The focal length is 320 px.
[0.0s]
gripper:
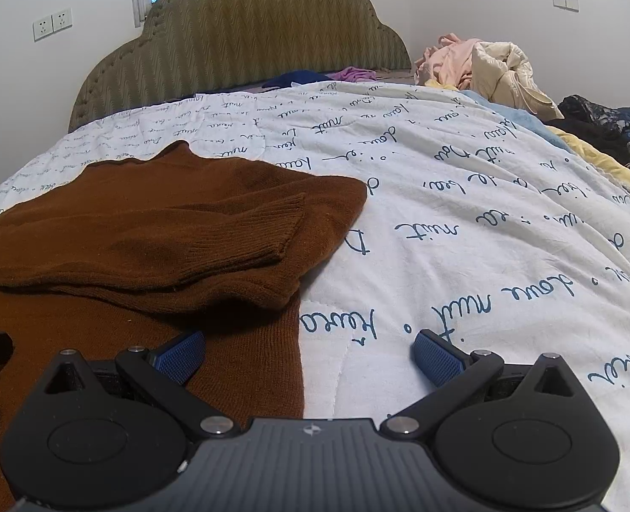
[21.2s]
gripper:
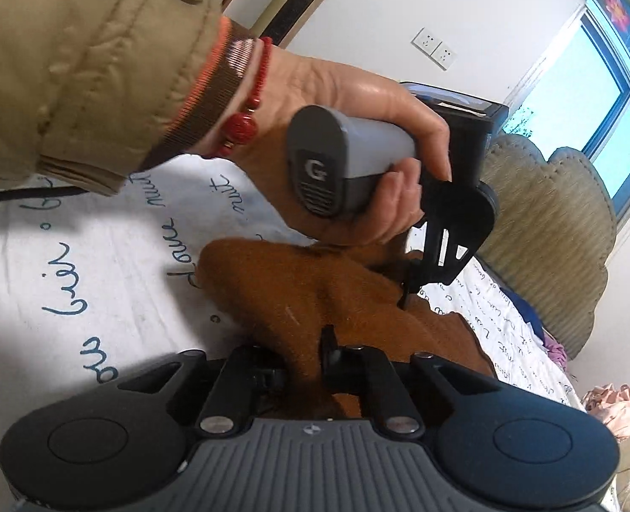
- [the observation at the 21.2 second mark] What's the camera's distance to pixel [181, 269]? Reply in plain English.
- The camera depth at pixel [181, 269] is 15cm.
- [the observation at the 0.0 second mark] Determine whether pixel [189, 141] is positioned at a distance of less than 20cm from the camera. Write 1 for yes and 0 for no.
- 0
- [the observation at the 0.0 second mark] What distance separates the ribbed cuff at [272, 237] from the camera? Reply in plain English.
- The distance between the lens and the ribbed cuff at [272, 237] is 15cm.
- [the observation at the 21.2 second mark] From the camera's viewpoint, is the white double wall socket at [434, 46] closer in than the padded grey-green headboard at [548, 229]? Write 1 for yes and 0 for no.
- 1
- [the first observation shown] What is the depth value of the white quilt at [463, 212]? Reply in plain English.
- Looking through the camera, the white quilt at [463, 212] is about 20cm away.
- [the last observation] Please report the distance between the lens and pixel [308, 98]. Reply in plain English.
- Looking through the camera, pixel [308, 98] is about 13cm away.
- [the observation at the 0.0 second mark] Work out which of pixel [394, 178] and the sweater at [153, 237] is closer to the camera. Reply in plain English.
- In the depth comparison of pixel [394, 178] and the sweater at [153, 237], the closer one is the sweater at [153, 237].
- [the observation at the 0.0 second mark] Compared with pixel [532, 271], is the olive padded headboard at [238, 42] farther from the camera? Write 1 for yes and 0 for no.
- 1
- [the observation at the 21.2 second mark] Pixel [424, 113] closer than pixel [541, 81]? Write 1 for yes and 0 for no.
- 1
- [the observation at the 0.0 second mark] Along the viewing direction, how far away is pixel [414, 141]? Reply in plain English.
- Seen from the camera, pixel [414, 141] lies at a depth of 31cm.
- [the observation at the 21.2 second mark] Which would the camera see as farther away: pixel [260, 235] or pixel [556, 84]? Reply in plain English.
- Between pixel [260, 235] and pixel [556, 84], the greater distance from the camera belongs to pixel [556, 84].
